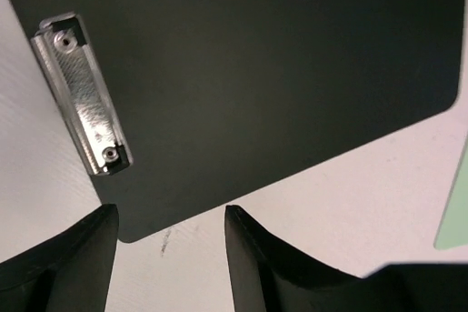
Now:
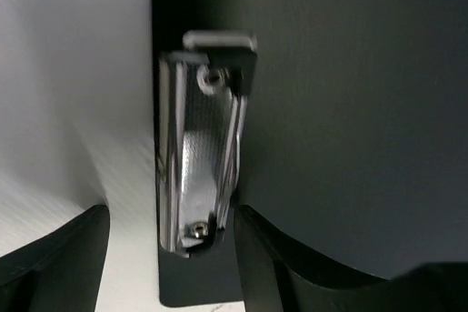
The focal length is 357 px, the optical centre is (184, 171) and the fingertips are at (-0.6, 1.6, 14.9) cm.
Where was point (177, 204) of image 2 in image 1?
[86, 138]
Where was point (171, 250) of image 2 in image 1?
[95, 173]
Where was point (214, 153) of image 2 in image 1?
[92, 94]
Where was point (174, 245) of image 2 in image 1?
[96, 169]
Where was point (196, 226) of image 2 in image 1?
[107, 151]
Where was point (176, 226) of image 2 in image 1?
[92, 155]
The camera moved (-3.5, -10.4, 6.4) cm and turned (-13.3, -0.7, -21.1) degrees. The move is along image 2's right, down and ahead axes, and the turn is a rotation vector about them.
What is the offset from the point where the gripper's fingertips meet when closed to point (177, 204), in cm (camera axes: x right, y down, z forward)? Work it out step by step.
In image 1: (86, 138)
Lens distortion: small
Corrected for the turn = (86, 138) rotated by (13.3, 0.7, 21.1) degrees = (120, 18)
Disparity in y = 18 − 204 = -186 px
Pixels from centre = 18 − 171 = -153 px
Depth = (focal length × move down − pixels from centre × move ahead) / disparity = (357 × (-10.4) − (-153) × 6.4) / (-186) = (-3712.8 − (-979.2)) / (-186) = -2733.6 / (-186) = 14.7 cm
Right of the camera = (x − centre x) × depth / focal length = (177 − 184) × 14.7 / 357 = -0.3 cm
Down from the camera = (y − centre y) × depth / focal length = (204 − 171) × 14.7 / 357 = 1.4 cm
Offset = (right, down, depth) − fingertips = (-0.3, 1.4, 14.7) − (-0.6, 1.6, 14.9) = (0.3, -0.2, -0.2) cm
Between the fingers? yes
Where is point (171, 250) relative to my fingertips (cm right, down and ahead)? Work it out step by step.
In image 1: (95, 173)
Lens distortion: small
Corrected for the turn = (95, 173) rotated by (13.3, 0.7, 21.1) degrees = (117, 58)
Disparity in y = 58 − 250 = -192 px
Pixels from centre = 58 − 171 = -113 px
Depth = (focal length × move down − pixels from centre × move ahead) / disparity = (357 × (-10.4) − (-113) × 6.4) / (-192) = (-3712.8 − (-723.2)) / (-192) = -2989.6 / (-192) = 15.6 cm
Right of the camera = (x − centre x) × depth / focal length = (171 − 184) × 15.6 / 357 = -0.6 cm
Down from the camera = (y − centre y) × depth / focal length = (250 − 171) × 15.6 / 357 = 3.5 cm
Offset = (right, down, depth) − fingertips = (-0.6, 3.5, 15.6) − (-0.6, 1.6, 14.9) = (0.0, 1.9, 0.7) cm
Between the fingers? maybe
